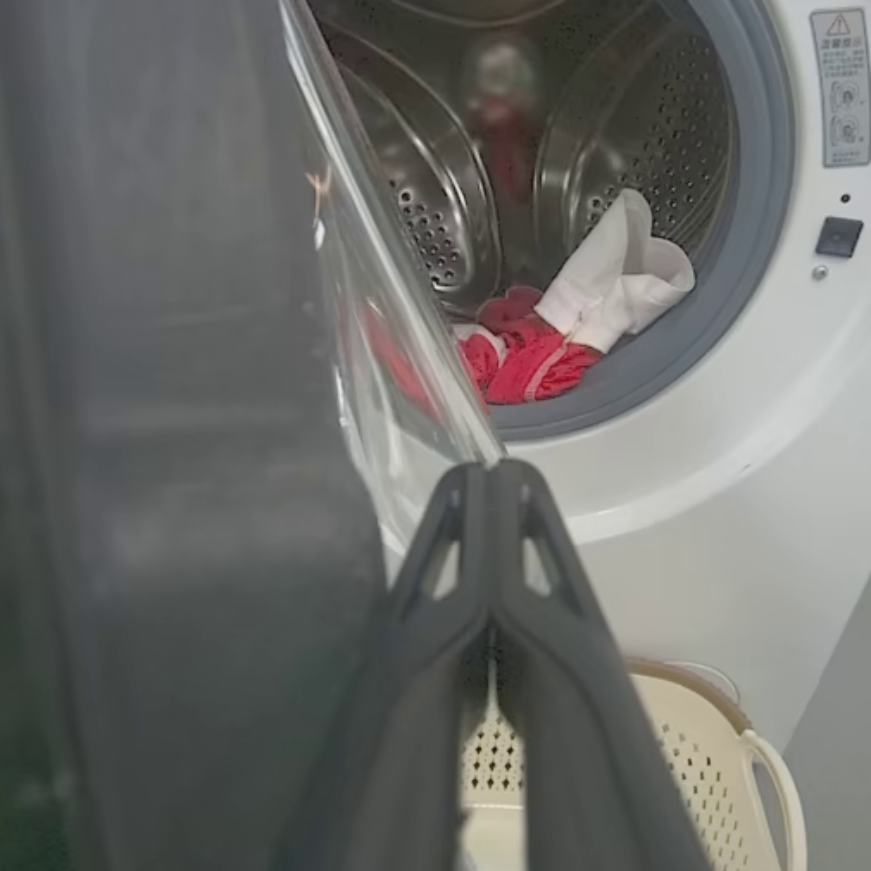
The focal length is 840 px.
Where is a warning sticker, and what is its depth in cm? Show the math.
Pixel: (837, 26)
Opposite edges: (837, 9), (852, 163)
Size in pixels = sqrt((852 - 837)**2 + (163 - 9)**2) = 155 px
Actual size ~ 8.0 cm
Distance from the camera = focal length * actual size / size in pixels = 840 * 8.0 / 155 = 43.4 cm
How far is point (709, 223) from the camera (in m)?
0.52
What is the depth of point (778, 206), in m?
0.47
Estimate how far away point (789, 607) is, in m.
0.60
